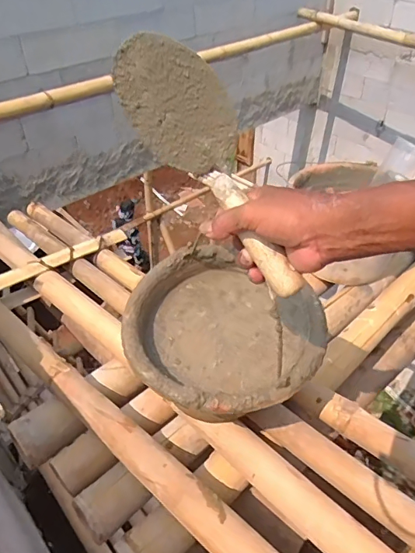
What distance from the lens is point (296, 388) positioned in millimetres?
520

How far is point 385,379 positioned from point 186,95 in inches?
32.62

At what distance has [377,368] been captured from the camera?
3.436ft

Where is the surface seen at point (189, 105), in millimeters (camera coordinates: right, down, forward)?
(-18, -168, 439)

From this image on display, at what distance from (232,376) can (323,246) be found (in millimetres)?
260

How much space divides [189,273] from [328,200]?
1.049 ft

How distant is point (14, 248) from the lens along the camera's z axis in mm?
1032

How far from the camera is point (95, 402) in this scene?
692 mm

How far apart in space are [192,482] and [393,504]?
0.845 ft

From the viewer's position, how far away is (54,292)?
910 millimetres

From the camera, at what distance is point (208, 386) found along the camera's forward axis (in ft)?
1.82

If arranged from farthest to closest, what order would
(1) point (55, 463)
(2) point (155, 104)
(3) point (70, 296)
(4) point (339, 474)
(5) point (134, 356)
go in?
(3) point (70, 296) > (1) point (55, 463) > (4) point (339, 474) > (5) point (134, 356) > (2) point (155, 104)

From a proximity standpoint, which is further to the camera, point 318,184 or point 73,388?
point 318,184

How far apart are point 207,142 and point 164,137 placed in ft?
0.14

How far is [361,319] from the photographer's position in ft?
3.00

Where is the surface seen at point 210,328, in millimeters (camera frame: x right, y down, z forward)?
(5, 71, 605)

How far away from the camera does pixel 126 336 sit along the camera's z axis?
0.55m

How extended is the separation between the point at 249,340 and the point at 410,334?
26.36 inches

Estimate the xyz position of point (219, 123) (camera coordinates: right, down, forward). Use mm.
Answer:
(12, -152, 443)

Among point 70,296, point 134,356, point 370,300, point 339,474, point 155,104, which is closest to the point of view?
point 155,104

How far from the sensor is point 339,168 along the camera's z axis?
103.5 centimetres

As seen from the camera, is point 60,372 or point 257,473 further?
point 60,372
